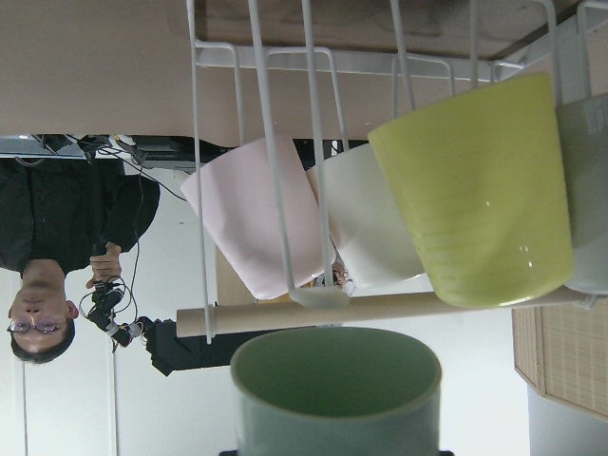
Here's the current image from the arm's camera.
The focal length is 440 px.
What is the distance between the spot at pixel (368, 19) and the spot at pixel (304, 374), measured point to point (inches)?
~8.5in
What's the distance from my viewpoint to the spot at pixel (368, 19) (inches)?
~10.7in
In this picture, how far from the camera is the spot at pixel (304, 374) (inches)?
~6.7in
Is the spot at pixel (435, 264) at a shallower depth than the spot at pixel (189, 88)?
yes
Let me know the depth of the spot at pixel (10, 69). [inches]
~12.7in
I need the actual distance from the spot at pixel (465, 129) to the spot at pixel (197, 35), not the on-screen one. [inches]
~7.7in
